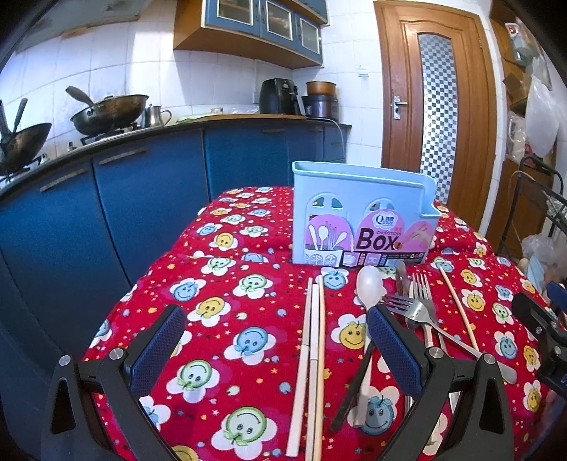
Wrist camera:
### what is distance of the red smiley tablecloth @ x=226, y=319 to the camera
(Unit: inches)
The red smiley tablecloth @ x=226, y=319 lies at roughly 7.3 inches from the camera.

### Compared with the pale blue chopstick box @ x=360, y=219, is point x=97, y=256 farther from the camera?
yes

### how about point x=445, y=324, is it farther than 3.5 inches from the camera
yes

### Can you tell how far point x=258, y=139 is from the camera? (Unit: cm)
The camera sees point x=258, y=139 at a depth of 84.4 centimeters.

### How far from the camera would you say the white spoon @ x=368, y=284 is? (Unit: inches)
The camera sees the white spoon @ x=368, y=284 at a depth of 8.2 inches.

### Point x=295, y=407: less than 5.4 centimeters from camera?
no

